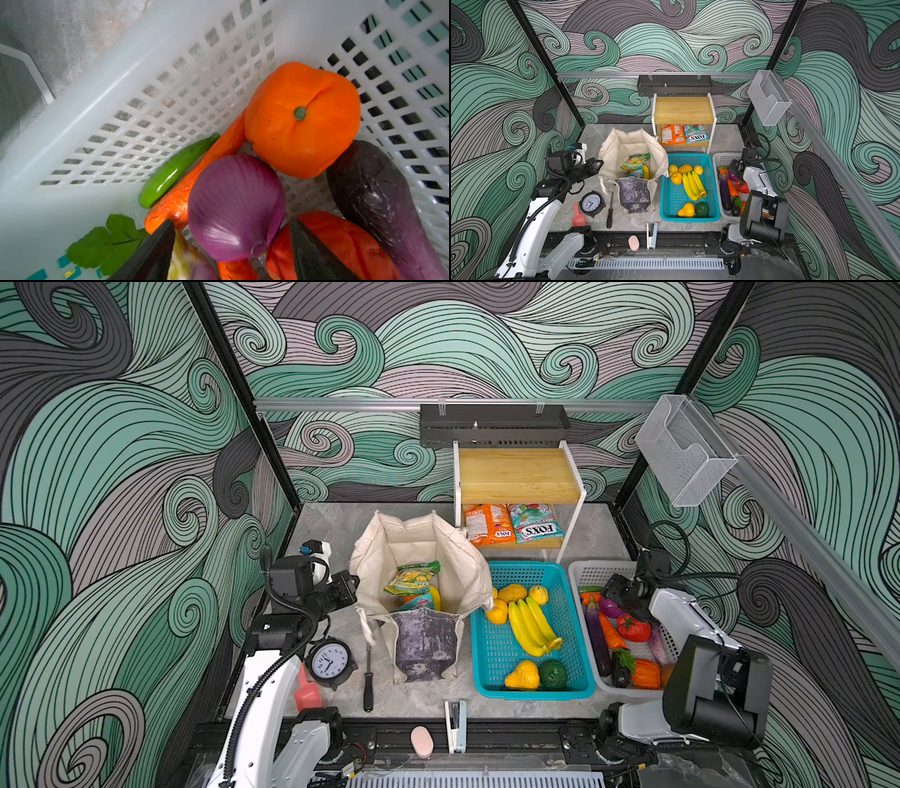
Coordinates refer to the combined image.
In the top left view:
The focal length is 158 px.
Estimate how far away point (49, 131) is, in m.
0.076
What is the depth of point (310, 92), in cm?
8.8
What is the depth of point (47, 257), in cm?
10.1
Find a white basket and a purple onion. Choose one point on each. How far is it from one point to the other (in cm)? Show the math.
White basket: pixel (122, 84), depth ≈ 7.3 cm
Purple onion: pixel (233, 206), depth ≈ 9.5 cm
Difference across the image ≈ 8.1 cm
Depth difference = 9.5 − 7.3 = 2.2 cm
Total distance = √(difference across the image² + depth difference²) = √(8.1² + 2.2²) = 8.4 cm
